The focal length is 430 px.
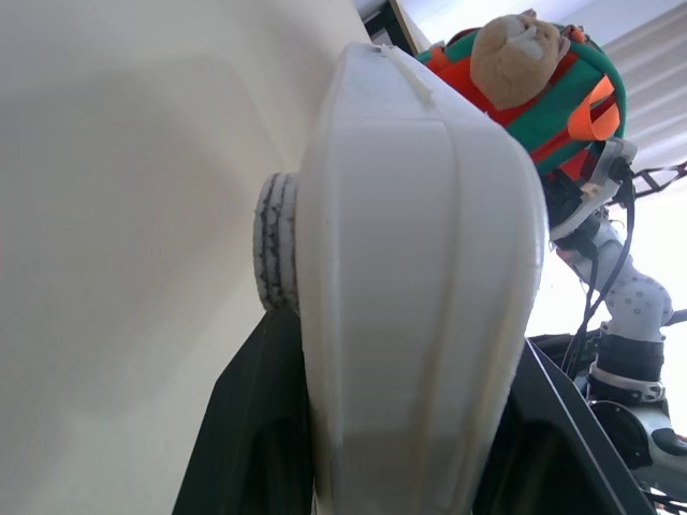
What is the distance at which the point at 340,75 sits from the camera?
83 mm

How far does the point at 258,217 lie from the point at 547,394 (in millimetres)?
51

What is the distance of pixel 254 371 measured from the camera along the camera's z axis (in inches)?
2.52

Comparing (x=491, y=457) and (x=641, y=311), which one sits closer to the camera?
(x=491, y=457)

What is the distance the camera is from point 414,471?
5.8 centimetres

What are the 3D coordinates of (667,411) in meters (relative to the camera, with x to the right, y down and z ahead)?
(0.283, 0.134, 0.365)

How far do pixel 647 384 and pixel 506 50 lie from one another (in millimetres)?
326

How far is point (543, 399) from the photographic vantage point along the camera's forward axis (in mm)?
60

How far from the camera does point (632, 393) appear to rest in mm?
382

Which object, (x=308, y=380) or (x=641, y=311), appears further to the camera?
(x=641, y=311)

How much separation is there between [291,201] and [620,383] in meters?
0.434

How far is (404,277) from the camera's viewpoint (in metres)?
0.052

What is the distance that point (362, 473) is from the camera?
0.191 ft

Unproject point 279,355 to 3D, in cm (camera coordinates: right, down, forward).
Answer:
(-1.0, 1.5, 6.7)

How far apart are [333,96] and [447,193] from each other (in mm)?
31

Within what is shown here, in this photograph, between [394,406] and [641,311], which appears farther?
[641,311]

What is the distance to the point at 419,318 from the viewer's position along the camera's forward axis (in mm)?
52

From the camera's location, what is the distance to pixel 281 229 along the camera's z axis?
6.4cm

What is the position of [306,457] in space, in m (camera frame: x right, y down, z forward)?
(-0.005, 0.029, 0.060)

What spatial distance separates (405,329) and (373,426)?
0.046 ft

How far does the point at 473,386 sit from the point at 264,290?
1.31 inches
